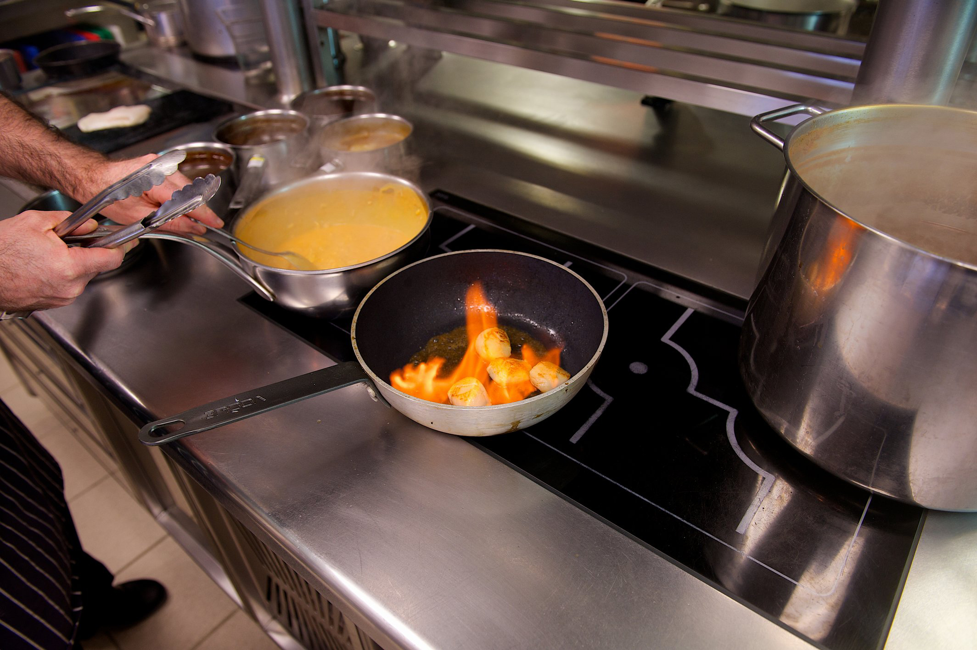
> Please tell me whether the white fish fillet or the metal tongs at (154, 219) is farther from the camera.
white fish fillet
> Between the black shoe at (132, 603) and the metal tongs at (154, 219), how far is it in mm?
973
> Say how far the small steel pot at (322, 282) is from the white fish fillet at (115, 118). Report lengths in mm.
759
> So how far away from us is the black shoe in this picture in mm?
1330
